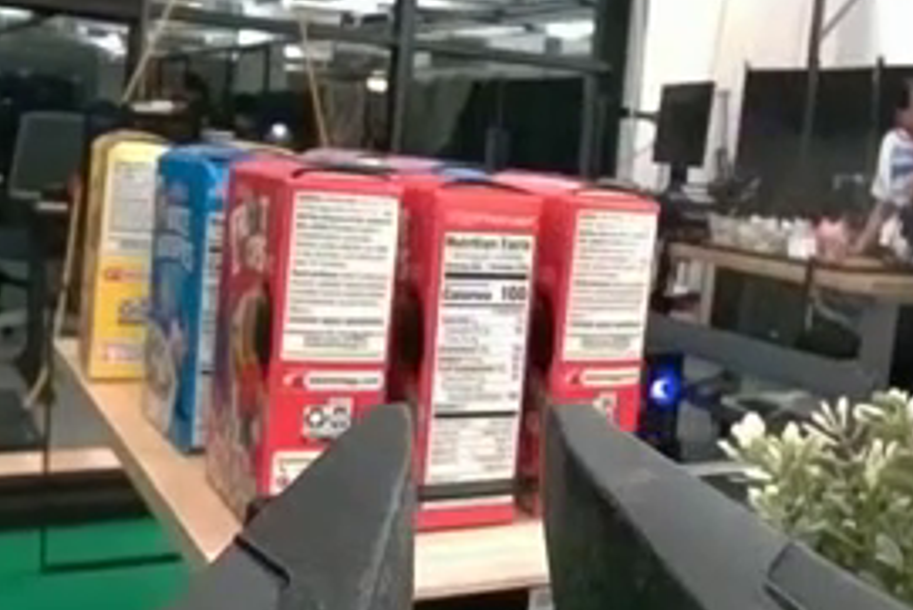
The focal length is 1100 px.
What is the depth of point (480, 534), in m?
0.379
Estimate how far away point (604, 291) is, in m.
0.396
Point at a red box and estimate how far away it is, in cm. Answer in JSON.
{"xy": [311, 217], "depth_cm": 34.6}
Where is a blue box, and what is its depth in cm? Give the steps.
Position in the image: (197, 163)
Endpoints: (161, 429), (205, 146)
Span in the image = sqrt((205 - 161)^2 + (429 - 146)^2) = 286 px
Physical span: about 12.2 cm
Distance = focal length * physical span / span in the image = 1100 * 12.2 / 286 = 46.9 cm
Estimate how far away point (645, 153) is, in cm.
495.4
